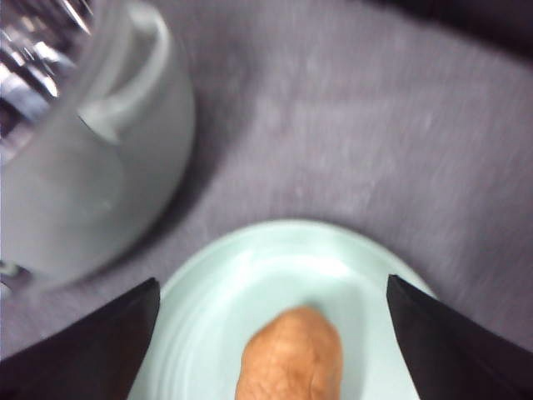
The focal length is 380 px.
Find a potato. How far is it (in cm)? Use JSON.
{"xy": [293, 357], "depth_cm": 18.2}
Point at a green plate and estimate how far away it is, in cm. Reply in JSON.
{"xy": [267, 268], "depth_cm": 26.0}
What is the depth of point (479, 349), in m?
0.081
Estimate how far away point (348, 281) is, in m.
0.245
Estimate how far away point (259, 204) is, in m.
0.290
